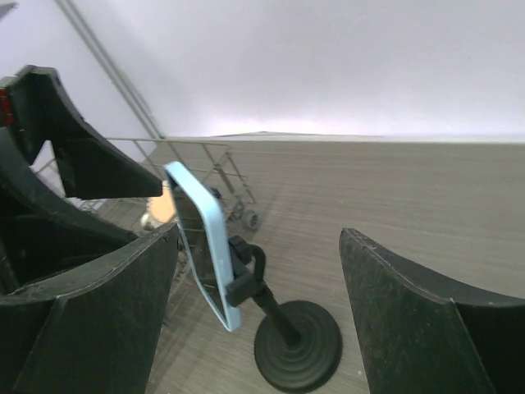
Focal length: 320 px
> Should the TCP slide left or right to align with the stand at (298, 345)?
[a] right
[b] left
[a] right
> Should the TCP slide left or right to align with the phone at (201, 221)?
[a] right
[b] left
[b] left
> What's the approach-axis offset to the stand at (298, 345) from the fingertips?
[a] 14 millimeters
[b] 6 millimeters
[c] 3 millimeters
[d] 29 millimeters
[d] 29 millimeters
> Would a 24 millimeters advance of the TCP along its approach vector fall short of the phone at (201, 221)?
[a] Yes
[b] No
[a] Yes
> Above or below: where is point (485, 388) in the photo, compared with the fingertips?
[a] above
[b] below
[b] below
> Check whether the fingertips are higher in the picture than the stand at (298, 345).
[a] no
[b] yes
[b] yes
